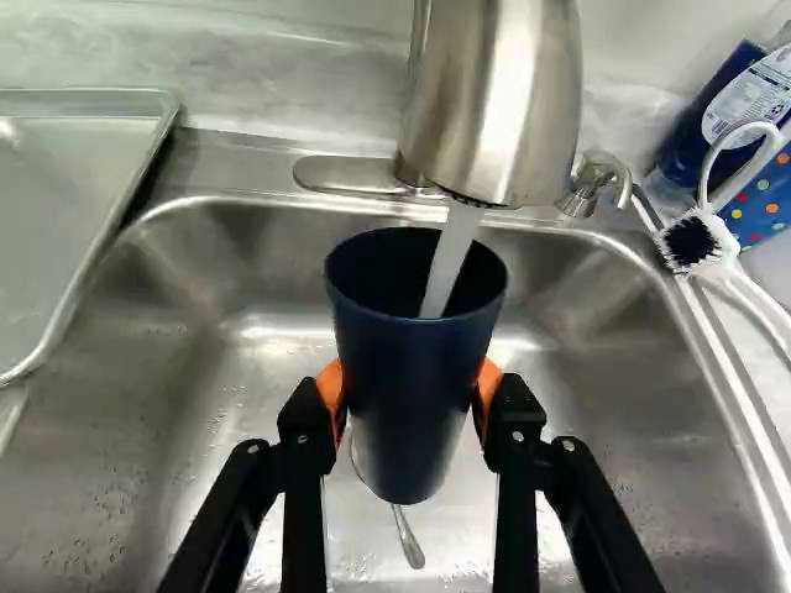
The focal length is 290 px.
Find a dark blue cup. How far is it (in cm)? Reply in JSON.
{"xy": [410, 367], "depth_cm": 11.4}
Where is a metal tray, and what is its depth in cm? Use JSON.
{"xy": [78, 147], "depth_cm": 28.3}
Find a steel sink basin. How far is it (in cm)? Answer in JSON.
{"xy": [202, 321], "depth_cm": 35.2}
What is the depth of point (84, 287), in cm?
20.3
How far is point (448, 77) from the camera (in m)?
0.074
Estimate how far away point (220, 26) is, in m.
0.272
